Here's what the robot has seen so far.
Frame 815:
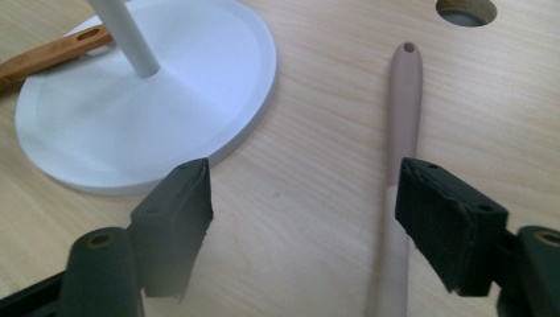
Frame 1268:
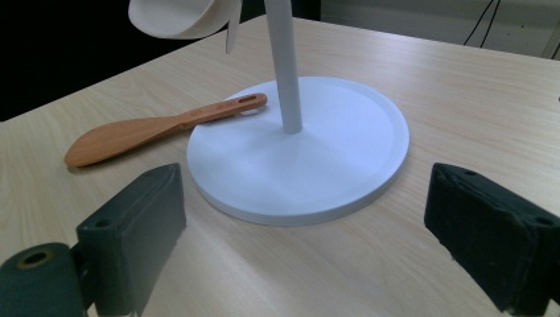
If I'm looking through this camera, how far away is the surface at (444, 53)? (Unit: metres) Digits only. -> 0.377
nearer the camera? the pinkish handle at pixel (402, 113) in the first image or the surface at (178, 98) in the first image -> pinkish handle at pixel (402, 113) in the first image
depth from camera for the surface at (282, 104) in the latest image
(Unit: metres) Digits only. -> 0.259
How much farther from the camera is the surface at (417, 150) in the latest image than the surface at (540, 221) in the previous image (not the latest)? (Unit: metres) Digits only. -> 0.089
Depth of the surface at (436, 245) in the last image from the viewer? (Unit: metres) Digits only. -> 0.182
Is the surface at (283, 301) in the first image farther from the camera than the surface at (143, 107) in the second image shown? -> Nope
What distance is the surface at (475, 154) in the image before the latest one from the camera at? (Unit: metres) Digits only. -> 0.182
